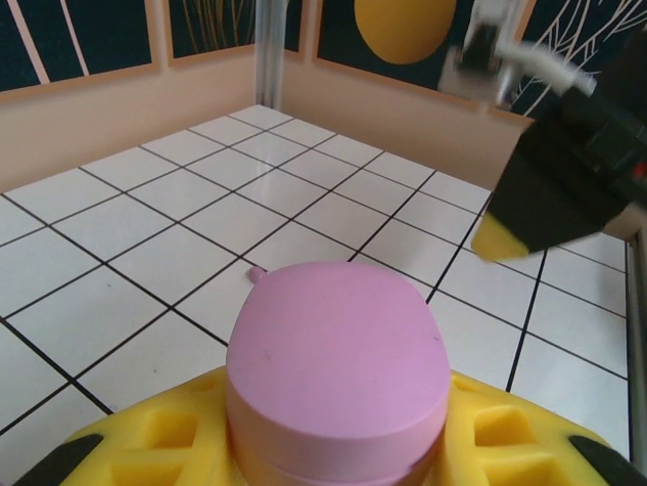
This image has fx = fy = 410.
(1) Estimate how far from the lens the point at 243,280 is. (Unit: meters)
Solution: 0.427
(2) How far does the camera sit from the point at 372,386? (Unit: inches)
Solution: 2.4
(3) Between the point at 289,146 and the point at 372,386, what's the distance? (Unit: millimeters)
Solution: 669
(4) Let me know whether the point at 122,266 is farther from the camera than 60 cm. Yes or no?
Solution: No.
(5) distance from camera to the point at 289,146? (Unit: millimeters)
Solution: 700
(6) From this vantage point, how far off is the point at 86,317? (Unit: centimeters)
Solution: 36.4
